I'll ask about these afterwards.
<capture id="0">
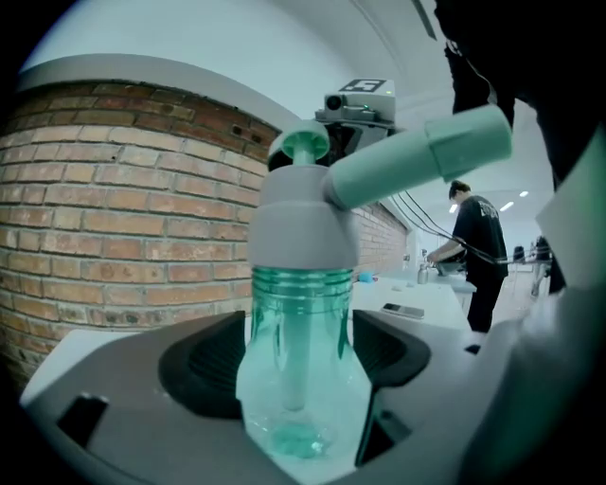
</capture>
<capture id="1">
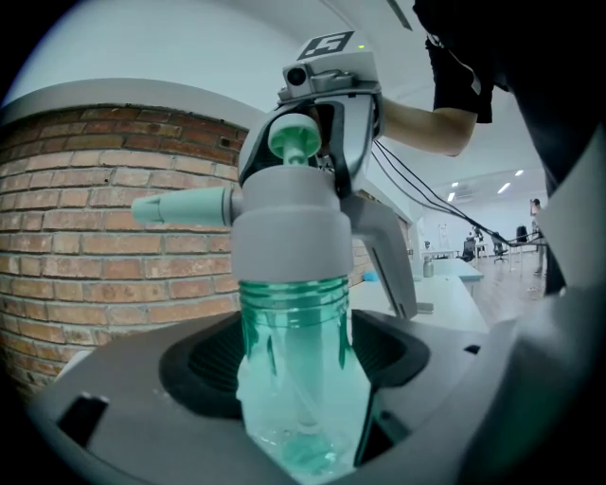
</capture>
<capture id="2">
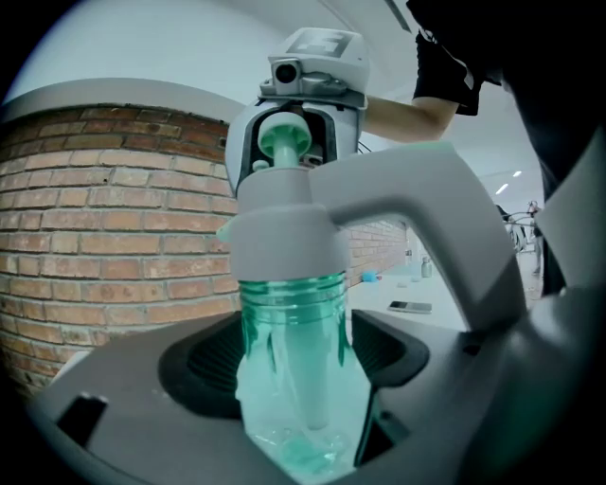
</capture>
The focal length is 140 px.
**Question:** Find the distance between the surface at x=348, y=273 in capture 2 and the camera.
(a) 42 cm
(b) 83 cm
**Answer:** (b) 83 cm

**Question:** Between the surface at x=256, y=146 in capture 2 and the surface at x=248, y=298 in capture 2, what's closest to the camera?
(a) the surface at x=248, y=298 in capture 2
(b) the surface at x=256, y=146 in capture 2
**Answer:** (a) the surface at x=248, y=298 in capture 2

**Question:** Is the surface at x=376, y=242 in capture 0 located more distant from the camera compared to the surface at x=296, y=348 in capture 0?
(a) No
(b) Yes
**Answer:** (b) Yes

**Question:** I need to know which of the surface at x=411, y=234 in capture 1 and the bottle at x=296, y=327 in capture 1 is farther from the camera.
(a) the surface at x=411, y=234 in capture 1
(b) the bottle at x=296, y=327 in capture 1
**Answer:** (a) the surface at x=411, y=234 in capture 1

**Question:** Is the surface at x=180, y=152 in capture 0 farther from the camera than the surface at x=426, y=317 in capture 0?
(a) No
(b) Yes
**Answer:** (a) No

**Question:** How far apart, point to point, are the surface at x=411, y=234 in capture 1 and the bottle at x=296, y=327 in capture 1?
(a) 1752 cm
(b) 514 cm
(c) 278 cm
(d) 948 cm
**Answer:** (c) 278 cm

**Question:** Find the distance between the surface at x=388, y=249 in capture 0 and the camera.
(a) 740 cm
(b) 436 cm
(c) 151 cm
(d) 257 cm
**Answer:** (c) 151 cm

